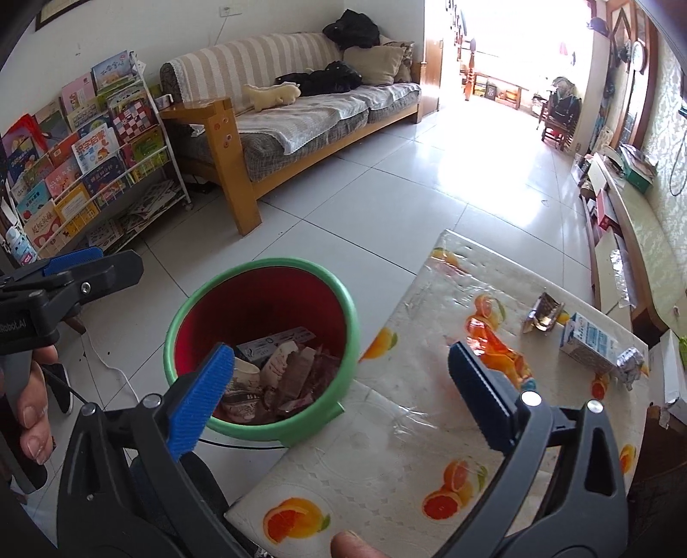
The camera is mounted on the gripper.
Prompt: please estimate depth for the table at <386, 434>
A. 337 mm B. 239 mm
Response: B

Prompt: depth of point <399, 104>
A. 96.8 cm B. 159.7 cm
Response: B

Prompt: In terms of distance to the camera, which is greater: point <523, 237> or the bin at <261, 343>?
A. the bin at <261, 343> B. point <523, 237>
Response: B

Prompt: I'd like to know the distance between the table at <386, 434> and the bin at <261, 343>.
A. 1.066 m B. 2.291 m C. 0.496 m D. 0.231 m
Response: D

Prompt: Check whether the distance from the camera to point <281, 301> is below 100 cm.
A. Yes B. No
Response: A

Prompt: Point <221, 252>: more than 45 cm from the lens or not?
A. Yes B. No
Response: A

